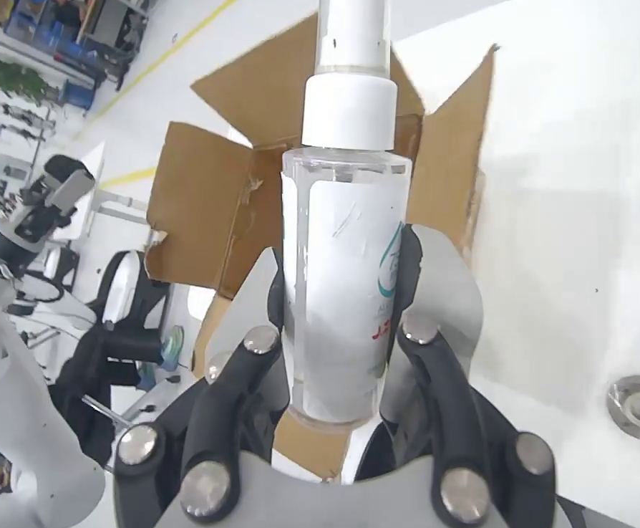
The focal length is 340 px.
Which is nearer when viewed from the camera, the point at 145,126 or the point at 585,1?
the point at 585,1

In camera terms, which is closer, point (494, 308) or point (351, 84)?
point (351, 84)

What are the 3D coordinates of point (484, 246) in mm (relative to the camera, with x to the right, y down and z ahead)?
(199, -21, 411)

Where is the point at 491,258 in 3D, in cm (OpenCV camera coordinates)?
(20.4, -0.6, 40.3)

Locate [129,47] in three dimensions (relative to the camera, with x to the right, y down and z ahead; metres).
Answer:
(-2.512, -2.811, 4.428)

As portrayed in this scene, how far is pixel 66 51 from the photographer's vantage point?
14.785 ft

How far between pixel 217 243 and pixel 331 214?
1.524 ft

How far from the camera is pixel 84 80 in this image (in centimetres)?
511.2

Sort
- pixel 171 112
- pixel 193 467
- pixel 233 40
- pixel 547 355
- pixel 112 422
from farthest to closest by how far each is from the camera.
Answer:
pixel 171 112
pixel 233 40
pixel 112 422
pixel 547 355
pixel 193 467

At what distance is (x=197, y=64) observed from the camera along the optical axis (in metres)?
2.914

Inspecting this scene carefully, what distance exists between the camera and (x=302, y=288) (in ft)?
0.323

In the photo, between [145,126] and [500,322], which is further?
[145,126]

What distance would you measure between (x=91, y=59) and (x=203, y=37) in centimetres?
270.2

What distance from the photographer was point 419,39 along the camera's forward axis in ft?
1.758

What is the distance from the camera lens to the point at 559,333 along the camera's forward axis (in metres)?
0.338

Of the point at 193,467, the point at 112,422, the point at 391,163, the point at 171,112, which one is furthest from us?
the point at 171,112

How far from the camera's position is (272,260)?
4.37 inches

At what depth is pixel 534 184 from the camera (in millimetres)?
380

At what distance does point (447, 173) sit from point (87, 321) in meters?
2.469

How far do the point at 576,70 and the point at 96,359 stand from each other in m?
2.116

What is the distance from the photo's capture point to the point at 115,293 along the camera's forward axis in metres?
2.178

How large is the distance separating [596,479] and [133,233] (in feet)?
10.871

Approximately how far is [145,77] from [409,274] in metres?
4.778
